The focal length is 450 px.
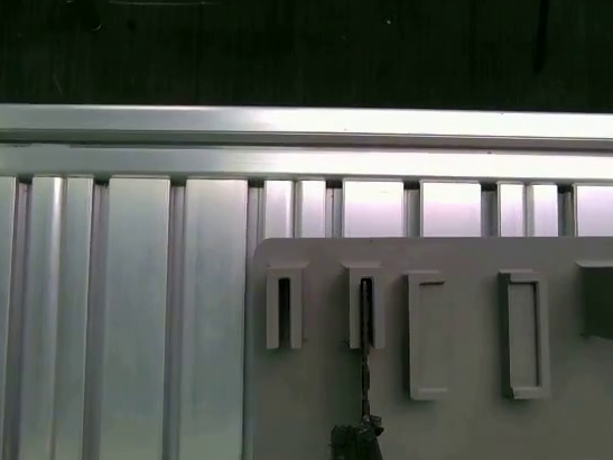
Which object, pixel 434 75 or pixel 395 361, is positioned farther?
pixel 434 75

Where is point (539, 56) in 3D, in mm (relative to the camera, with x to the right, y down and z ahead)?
(568, -422, 1076)

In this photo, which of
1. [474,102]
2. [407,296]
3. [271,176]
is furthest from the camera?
[474,102]

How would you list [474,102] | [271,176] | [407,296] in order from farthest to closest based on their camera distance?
1. [474,102]
2. [271,176]
3. [407,296]

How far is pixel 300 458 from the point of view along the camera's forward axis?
211 mm

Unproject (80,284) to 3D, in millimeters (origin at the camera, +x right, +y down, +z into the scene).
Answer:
(-113, 27, 221)

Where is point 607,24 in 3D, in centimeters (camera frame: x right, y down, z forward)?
(74.5, -50.8, 108.9)

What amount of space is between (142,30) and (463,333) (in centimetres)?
113.2

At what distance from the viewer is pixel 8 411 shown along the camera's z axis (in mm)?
216

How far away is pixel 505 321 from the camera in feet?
0.683

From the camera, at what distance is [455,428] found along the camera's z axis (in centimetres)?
21.0

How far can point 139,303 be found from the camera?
220mm

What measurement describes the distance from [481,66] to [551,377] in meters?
1.024

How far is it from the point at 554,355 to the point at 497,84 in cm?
100.8

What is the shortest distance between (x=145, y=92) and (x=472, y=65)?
79.1 centimetres

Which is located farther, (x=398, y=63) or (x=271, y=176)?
(x=398, y=63)

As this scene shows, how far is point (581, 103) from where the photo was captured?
1.067 meters

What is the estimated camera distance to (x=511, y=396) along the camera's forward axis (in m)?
0.202

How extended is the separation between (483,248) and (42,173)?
224 millimetres

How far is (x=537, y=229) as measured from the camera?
0.224 metres

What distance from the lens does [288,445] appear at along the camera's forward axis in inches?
8.33

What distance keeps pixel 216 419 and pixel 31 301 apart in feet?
0.357

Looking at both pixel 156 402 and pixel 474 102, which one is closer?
pixel 156 402
